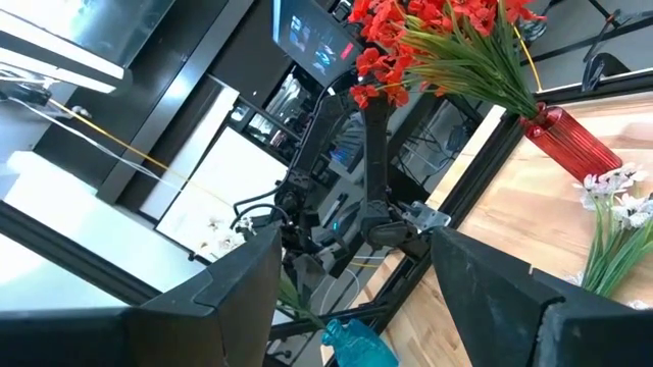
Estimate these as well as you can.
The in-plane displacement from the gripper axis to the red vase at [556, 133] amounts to 26.7 cm to the right and 2.8 cm down.
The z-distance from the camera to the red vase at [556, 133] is 40.8 cm.
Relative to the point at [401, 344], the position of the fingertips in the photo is higher.
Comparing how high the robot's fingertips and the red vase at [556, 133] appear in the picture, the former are lower.
